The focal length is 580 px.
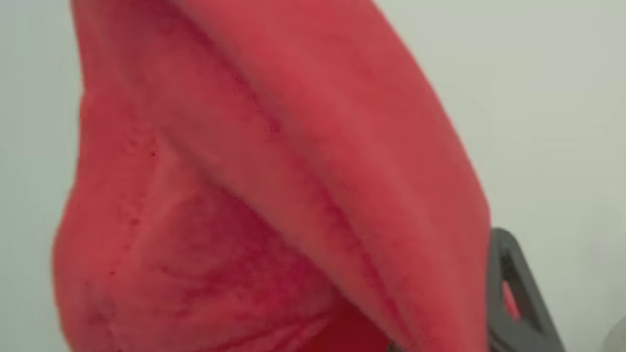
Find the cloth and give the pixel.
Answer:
[231, 250]

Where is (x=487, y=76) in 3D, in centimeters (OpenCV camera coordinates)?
(17.2, -10.0, 55.9)

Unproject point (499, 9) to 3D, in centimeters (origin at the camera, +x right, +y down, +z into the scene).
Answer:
(17.6, -16.0, 53.6)

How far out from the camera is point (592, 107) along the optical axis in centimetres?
54.2

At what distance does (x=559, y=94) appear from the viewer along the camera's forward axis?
546 mm

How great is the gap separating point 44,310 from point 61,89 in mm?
274

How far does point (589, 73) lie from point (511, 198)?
5.99 inches

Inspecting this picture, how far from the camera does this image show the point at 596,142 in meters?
0.551

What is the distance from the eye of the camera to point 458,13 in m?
0.548

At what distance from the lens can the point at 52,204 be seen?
725 mm

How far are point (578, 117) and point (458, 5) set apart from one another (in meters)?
0.164

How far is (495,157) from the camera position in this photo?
584 millimetres

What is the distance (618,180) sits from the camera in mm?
557

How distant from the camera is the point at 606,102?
21.11 inches

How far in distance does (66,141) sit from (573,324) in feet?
1.934
